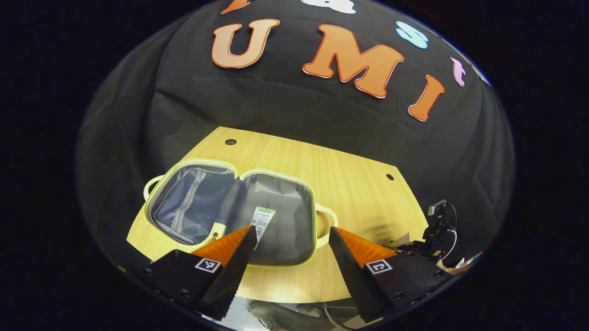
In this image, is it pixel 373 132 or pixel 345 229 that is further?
pixel 373 132

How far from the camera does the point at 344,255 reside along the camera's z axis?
0.094 meters

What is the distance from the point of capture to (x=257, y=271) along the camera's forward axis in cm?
27.0

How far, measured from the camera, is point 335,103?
567 millimetres

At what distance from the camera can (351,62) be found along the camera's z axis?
0.394 metres

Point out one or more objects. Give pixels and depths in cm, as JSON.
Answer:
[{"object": "open suitcase", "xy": [311, 215], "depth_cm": 38.6}]

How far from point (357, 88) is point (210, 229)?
750 mm

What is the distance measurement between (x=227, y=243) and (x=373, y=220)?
53.4cm

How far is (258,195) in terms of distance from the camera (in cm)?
46.2

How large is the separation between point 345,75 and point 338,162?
480 millimetres

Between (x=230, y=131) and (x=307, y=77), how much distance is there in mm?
521

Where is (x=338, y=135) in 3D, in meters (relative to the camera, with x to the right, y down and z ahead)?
(0.227, -0.190, 0.707)

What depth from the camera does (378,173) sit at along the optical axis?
73.3 centimetres

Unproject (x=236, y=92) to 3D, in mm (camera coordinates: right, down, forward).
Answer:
(-266, -401, 566)

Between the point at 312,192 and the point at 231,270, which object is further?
the point at 312,192

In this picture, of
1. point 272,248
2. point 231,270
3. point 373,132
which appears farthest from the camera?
point 373,132

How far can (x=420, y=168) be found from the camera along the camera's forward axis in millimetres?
797

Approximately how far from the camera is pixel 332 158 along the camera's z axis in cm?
74.7
